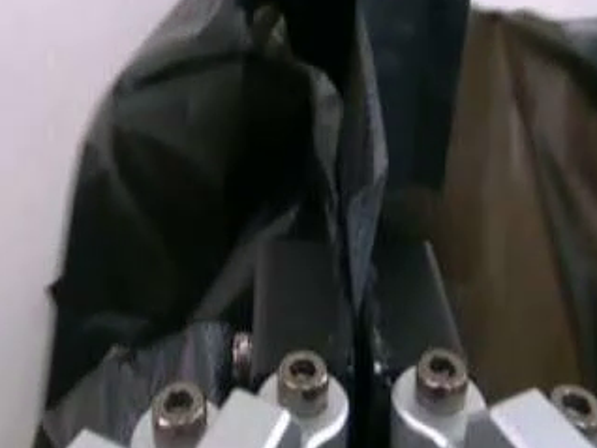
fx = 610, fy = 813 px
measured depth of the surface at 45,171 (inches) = 15
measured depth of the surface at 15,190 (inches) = 15
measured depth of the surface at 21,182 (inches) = 15
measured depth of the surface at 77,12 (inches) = 15
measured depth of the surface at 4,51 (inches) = 14
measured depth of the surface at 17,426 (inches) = 16
